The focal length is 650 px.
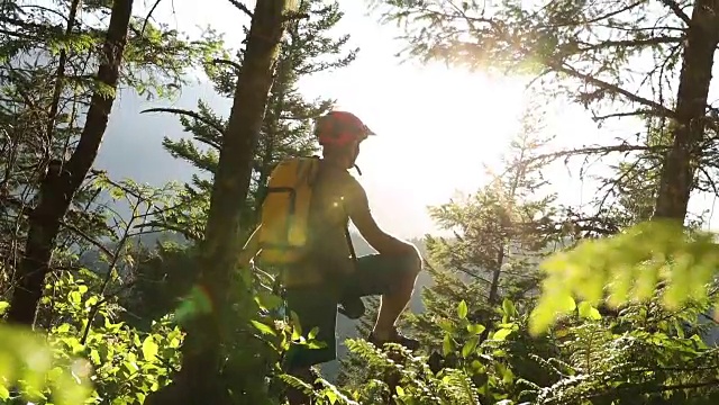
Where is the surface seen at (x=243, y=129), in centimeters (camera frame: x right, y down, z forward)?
(-45, -28, 250)

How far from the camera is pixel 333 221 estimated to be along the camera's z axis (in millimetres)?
3723

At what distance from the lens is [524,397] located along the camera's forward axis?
188 centimetres

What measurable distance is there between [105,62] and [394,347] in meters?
5.11

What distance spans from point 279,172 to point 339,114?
1.72 feet

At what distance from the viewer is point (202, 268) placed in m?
2.41

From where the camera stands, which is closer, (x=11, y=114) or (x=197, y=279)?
(x=197, y=279)

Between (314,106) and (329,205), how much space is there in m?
20.9

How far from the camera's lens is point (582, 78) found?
26.6ft

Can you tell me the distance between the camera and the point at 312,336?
2.22 metres

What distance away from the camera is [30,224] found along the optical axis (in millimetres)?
6301

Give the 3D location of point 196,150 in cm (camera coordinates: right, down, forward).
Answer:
(-584, -187, 2309)

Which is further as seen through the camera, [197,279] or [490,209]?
[490,209]

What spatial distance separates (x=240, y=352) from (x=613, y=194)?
23.1ft

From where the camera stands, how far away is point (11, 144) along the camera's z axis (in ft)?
13.3

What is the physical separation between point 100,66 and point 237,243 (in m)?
4.84

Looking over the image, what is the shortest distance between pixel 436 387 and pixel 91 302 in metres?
3.44

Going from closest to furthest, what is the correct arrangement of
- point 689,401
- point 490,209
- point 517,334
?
point 689,401 < point 517,334 < point 490,209

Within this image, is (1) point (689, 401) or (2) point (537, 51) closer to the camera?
(1) point (689, 401)

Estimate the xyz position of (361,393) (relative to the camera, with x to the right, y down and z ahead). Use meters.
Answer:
(0.01, 0.61, 2.07)

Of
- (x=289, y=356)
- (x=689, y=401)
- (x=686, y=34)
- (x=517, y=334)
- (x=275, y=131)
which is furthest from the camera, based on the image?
(x=275, y=131)

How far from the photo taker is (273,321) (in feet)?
7.70

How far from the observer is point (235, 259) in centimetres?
246
